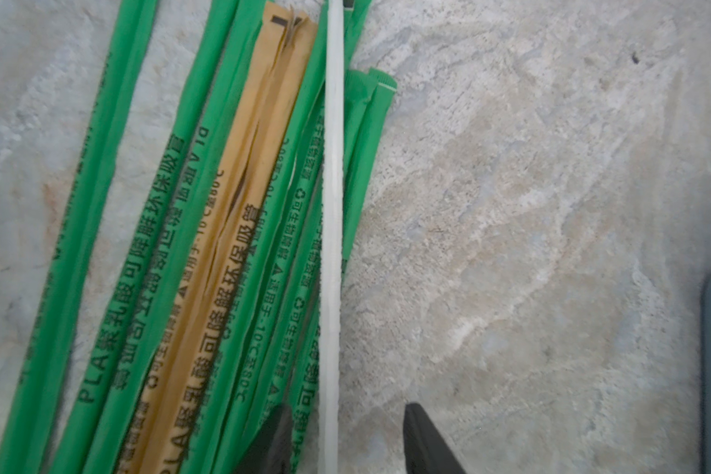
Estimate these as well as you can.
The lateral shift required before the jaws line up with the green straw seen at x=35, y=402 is 4.0 inches left.
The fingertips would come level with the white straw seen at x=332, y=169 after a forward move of 2.3 inches.
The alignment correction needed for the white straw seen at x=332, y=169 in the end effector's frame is 0.3 inches left and 2.2 inches up.
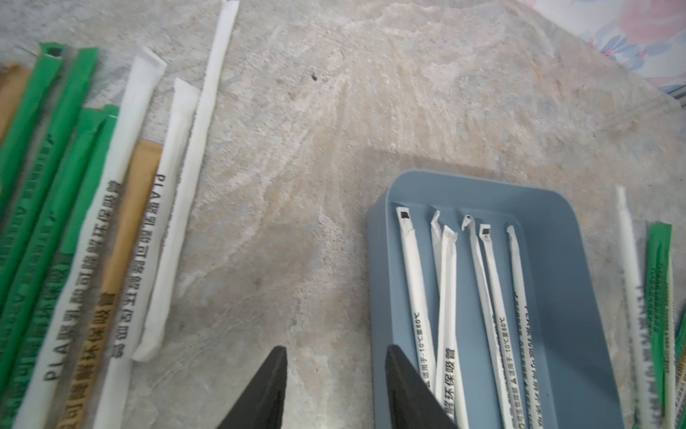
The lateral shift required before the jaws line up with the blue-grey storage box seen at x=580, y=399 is 7.4 inches right.
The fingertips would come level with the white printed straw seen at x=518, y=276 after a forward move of 3.9 inches.
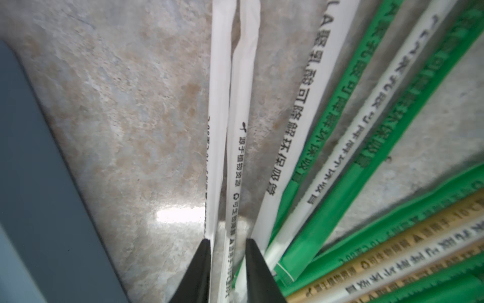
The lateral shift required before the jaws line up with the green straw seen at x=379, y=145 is 2.7 inches right.
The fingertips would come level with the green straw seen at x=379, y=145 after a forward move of 0.5 inches.
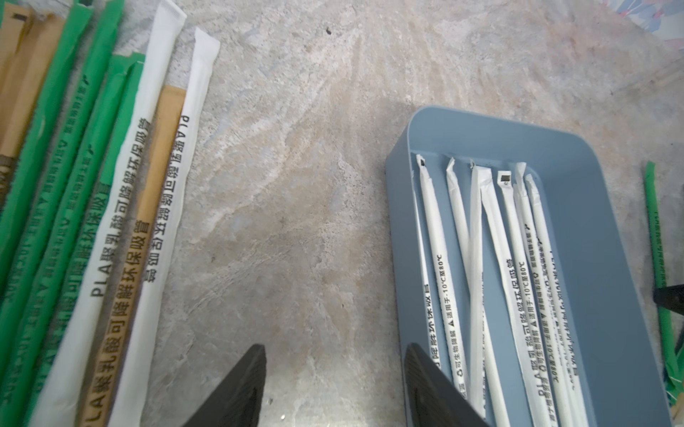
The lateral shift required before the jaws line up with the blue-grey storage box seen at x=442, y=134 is 3.0 inches right.
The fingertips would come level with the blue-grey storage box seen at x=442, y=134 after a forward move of 4.7 inches.
